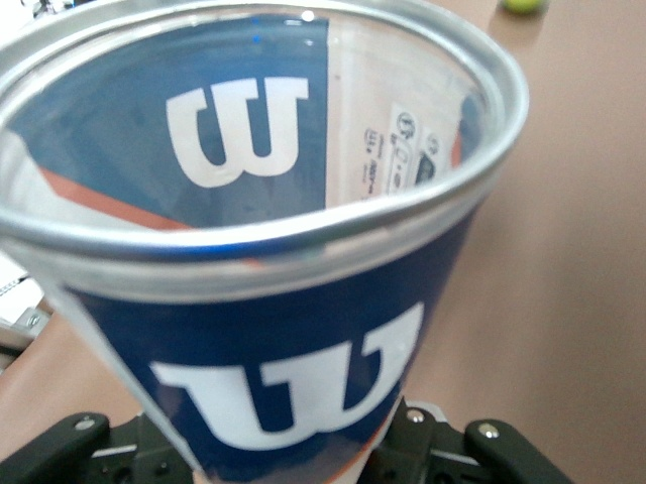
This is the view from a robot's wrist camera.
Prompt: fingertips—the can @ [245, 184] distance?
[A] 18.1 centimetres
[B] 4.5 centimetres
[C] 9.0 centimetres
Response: C

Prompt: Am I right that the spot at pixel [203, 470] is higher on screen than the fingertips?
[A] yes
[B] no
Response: B

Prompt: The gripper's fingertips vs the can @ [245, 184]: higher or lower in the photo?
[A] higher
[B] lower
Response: B

